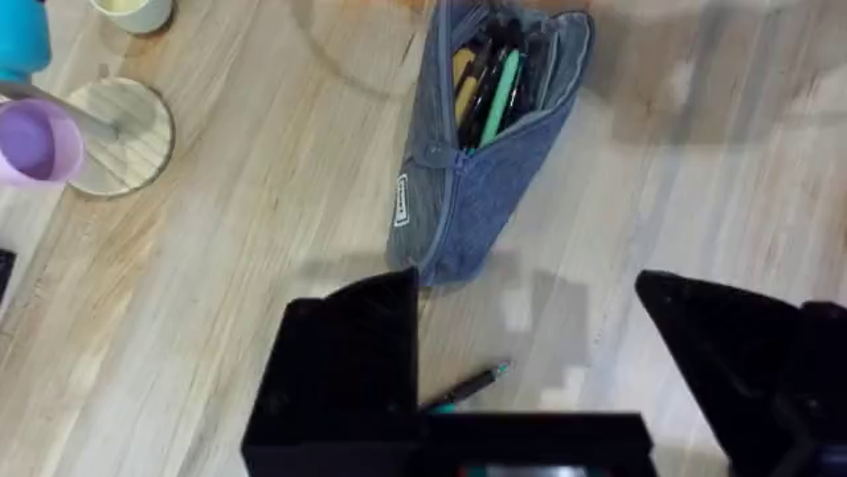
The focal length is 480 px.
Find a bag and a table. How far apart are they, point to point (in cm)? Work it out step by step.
Bag: at (483, 159), depth ≈ 32.4 cm
Table: at (240, 252), depth ≈ 39.7 cm
Offset in the image plane ≈ 20.1 cm
Depth offset = 39.7 - 32.4 = 7.3 cm
Straight-line distance = √(offset in the image plane² + depth offset²) = √(20.1² + 7.3²) = 21.4 cm
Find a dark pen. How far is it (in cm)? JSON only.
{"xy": [470, 386], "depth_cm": 37.6}
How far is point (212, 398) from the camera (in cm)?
38.3
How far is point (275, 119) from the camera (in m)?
0.41
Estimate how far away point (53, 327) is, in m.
0.39
